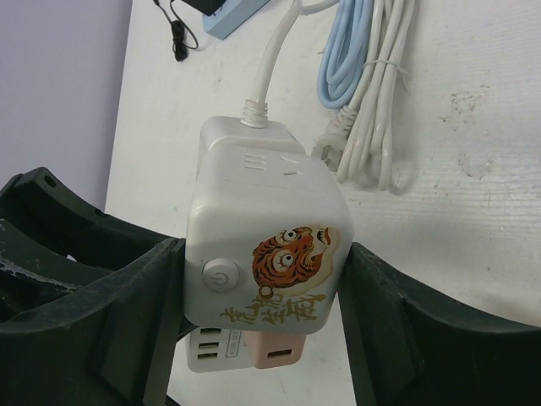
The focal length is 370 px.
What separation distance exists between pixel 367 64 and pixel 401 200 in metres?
0.11

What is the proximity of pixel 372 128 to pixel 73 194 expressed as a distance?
22.6 centimetres

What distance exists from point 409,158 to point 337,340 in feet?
0.54

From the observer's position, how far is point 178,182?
51.1 cm

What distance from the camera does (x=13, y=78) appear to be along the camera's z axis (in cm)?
57.5

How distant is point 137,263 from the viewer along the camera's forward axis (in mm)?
114

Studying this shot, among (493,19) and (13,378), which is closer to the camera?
(13,378)

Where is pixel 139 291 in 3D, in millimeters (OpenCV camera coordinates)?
(-34, 23, 95)

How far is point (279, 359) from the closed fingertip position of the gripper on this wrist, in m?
0.07

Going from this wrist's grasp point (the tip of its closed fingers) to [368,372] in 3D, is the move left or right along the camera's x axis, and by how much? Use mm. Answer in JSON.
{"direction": "right", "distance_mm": 31}

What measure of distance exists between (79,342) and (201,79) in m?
0.48

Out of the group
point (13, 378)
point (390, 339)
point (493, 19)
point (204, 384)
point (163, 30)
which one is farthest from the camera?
point (163, 30)

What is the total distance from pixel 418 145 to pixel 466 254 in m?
0.09

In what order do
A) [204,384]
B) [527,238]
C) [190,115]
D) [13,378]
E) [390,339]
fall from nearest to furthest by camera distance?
[13,378] < [390,339] < [527,238] < [204,384] < [190,115]

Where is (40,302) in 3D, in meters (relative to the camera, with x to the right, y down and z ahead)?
(-0.099, 0.043, 0.155)

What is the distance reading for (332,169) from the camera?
0.33 metres

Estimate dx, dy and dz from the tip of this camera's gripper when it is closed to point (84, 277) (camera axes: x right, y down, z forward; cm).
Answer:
(-8.1, 1.6, 1.6)

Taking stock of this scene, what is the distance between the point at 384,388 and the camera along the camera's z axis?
3.52 inches

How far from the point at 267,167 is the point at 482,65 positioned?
21.7 centimetres

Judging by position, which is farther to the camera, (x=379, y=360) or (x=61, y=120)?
(x=61, y=120)

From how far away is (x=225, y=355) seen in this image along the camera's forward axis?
222mm

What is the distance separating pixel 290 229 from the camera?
0.385 ft

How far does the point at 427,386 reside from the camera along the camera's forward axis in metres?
0.07

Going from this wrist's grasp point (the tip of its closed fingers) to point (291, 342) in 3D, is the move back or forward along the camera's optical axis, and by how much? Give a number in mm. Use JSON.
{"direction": "forward", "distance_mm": 25}

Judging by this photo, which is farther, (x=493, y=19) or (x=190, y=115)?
(x=190, y=115)

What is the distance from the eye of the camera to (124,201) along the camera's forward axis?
0.61 metres

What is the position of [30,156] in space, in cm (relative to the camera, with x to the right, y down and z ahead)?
(-39.6, -7.8, 59.9)
